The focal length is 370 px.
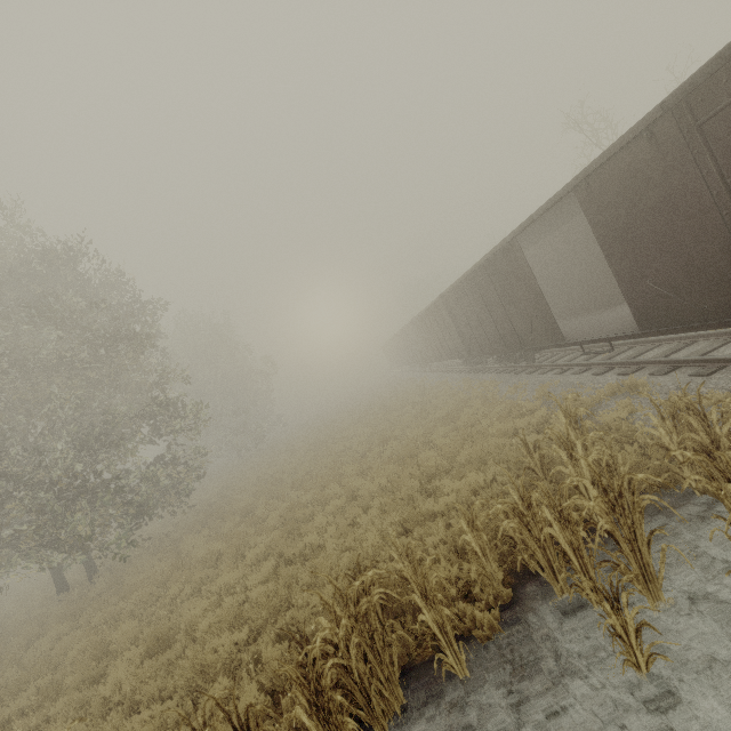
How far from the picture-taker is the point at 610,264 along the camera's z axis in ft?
25.6

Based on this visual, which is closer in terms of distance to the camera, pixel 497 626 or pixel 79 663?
pixel 497 626

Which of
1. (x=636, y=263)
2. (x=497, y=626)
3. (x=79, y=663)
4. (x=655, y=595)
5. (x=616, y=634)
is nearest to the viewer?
(x=616, y=634)

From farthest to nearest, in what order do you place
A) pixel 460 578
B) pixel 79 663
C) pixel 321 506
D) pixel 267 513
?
1. pixel 267 513
2. pixel 321 506
3. pixel 79 663
4. pixel 460 578

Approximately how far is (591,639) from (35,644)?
612 inches

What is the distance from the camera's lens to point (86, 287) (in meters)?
17.6

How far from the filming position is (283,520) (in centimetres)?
1195

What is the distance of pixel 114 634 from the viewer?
8.80m

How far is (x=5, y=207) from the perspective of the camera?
16.1m

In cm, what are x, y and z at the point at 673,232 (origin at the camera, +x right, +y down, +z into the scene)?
(525, -227, 624)

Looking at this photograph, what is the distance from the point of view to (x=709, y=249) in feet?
19.1

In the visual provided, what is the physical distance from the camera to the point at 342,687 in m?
3.99

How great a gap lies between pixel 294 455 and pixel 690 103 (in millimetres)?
23778

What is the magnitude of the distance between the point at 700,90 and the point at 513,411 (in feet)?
26.8

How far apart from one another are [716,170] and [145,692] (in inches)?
494

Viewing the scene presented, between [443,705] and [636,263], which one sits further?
[636,263]

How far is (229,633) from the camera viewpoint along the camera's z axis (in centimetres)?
682

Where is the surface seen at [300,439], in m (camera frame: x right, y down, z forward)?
(-5.39, 6.15, 30.53)

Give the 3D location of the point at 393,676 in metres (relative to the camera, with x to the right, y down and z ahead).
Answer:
(0.34, 3.74, 4.39)

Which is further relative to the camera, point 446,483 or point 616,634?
point 446,483

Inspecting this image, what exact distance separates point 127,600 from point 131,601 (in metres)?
1.62

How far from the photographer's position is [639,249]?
23.0 feet
